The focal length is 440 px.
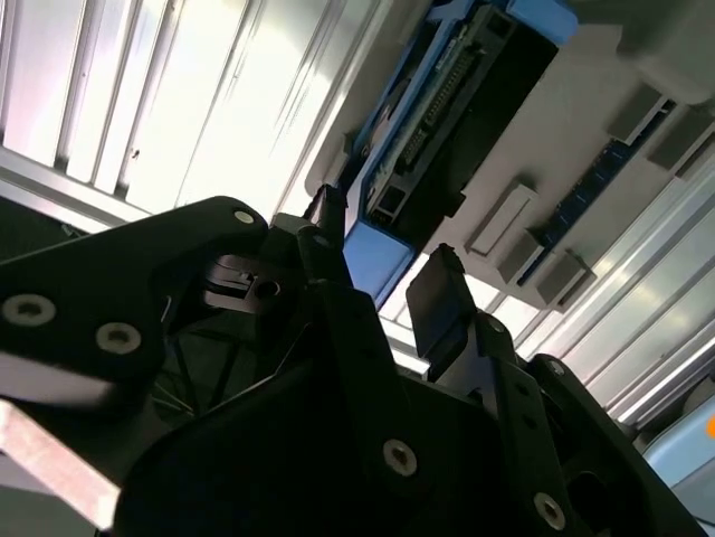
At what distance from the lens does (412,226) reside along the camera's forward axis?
0.464 feet

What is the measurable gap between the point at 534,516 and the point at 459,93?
103 millimetres

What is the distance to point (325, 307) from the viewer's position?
9.0 centimetres

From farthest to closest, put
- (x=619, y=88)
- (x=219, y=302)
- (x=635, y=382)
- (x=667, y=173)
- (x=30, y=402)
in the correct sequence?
1. (x=635, y=382)
2. (x=667, y=173)
3. (x=619, y=88)
4. (x=219, y=302)
5. (x=30, y=402)

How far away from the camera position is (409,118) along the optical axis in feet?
0.476

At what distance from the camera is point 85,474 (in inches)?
2.31

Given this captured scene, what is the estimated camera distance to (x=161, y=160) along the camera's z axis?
0.290 metres

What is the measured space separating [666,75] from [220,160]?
0.794ft

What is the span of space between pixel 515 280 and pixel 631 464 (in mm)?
212

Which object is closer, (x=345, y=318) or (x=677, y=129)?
(x=345, y=318)

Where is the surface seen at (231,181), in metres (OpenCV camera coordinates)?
(-0.083, -0.056, 0.297)

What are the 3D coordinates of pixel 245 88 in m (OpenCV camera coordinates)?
(-0.067, -0.107, 0.267)

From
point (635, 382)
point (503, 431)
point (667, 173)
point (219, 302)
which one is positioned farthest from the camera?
point (635, 382)

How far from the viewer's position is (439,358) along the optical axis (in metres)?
0.128

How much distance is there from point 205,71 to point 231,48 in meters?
0.021

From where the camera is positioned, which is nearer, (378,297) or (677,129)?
(378,297)

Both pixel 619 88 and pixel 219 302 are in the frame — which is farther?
pixel 619 88

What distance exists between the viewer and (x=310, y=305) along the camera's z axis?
9.6 cm

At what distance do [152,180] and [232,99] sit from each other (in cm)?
8.1

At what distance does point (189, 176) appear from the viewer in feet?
0.969

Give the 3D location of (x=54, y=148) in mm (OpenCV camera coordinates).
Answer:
(-196, -76, 285)

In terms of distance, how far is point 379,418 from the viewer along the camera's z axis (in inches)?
2.77
